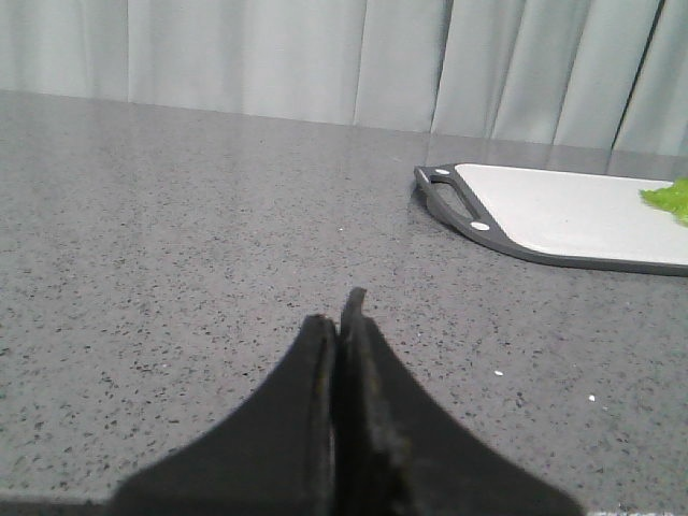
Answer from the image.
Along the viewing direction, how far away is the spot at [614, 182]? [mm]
594 mm.

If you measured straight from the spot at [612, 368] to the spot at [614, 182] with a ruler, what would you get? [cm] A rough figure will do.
38 cm.

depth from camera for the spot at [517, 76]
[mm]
748 mm.

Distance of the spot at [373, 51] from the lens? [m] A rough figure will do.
0.72 m.

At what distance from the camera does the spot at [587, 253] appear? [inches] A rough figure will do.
15 in.

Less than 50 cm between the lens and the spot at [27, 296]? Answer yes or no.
Yes.

